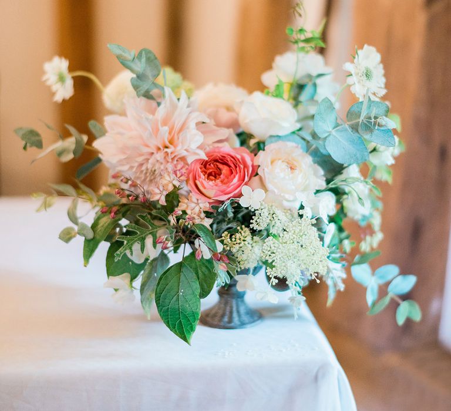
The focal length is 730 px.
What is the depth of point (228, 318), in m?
0.893
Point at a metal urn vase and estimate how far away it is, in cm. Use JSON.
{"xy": [231, 309], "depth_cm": 90.0}
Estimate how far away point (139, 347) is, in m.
0.834
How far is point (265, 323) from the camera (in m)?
0.913
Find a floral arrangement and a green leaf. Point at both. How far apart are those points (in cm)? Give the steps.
Floral arrangement: pixel (235, 179), depth ≈ 78.6 cm
Green leaf: pixel (179, 300), depth ≈ 77.0 cm
Gap in the image plane ≈ 14.1 cm
Depth gap = 78.6 - 77.0 = 1.6 cm
Distance = √(gap in the image plane² + depth gap²) = √(14.1² + 1.6²) = 14.2 cm
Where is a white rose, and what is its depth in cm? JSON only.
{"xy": [288, 173], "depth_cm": 79.8}
